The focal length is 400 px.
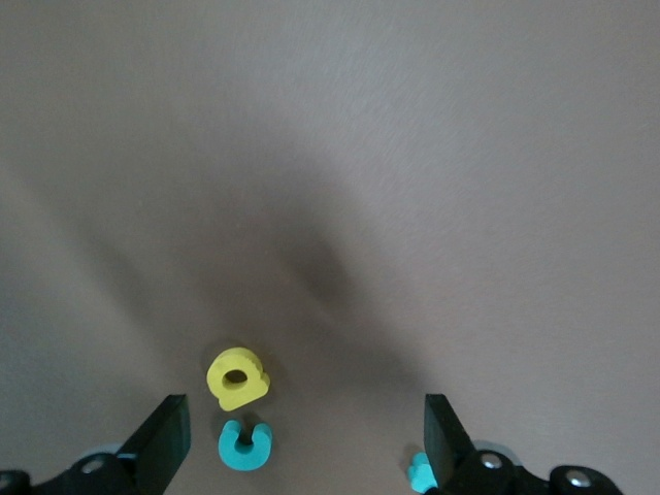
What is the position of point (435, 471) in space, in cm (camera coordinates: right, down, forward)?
(3.4, 7.3, 13.2)

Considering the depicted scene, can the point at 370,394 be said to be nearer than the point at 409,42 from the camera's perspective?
No

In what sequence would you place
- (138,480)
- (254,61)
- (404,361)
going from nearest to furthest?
(138,480) < (254,61) < (404,361)

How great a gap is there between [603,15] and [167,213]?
0.675 feet

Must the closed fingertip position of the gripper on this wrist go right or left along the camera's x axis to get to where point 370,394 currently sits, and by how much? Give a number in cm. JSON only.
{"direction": "right", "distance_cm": 2.9}

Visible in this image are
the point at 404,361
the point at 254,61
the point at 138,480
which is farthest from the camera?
the point at 404,361

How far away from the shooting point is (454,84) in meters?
0.171

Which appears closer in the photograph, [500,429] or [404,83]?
[404,83]

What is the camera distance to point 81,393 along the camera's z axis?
18.9 centimetres

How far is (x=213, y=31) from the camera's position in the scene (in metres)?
0.165

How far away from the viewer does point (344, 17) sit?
16.5 centimetres

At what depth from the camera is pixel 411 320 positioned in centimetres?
18.9

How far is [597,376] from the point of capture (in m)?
0.197

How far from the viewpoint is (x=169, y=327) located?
185mm

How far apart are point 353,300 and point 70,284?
0.129 metres

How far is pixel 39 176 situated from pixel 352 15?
5.92 inches

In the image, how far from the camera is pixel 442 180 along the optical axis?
0.585 ft

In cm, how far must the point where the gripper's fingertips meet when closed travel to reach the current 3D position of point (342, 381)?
3.3

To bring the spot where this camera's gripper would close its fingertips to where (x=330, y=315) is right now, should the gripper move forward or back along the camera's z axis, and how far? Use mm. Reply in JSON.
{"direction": "forward", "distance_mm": 23}

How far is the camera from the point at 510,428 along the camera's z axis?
20.1 centimetres

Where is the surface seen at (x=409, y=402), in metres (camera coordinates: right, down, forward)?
(0.038, 0.074, 0.196)

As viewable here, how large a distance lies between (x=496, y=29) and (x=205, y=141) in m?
0.133

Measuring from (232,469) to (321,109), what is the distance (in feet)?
0.586

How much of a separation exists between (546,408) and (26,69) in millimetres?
283

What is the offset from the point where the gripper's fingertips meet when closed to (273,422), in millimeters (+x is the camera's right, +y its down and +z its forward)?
(-19, 21, 31)

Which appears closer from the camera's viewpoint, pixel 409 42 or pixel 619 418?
pixel 409 42

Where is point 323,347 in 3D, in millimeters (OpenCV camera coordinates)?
(-5, 45, 190)
